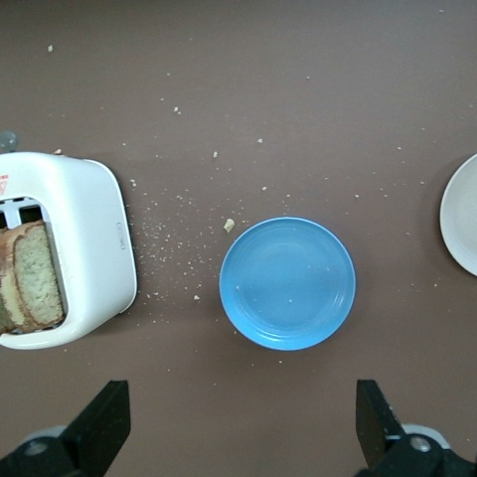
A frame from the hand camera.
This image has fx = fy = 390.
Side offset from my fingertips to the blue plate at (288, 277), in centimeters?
right by 4.0
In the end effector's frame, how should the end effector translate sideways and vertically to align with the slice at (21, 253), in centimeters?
left by 23.6 and up by 3.2
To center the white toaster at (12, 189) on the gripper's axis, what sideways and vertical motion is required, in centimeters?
left by 26.8 and up by 9.8
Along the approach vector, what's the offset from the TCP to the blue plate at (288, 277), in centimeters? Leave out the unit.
41.5
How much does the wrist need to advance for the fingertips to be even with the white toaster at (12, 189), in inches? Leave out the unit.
10.2
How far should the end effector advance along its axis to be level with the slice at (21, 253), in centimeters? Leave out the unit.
22.0
